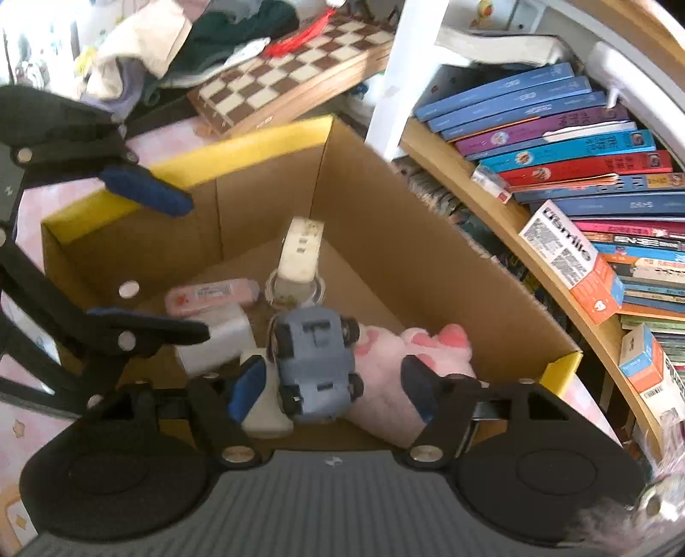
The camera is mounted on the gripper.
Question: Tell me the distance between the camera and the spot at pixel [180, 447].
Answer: Its depth is about 54 millimetres.

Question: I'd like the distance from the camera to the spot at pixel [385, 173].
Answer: Close to 203 millimetres.

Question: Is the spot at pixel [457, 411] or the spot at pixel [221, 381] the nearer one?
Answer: the spot at pixel [457, 411]

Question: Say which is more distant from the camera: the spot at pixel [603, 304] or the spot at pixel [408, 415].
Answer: The spot at pixel [603, 304] is farther.

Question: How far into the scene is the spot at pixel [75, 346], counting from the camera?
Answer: Somewhere near 78 millimetres.

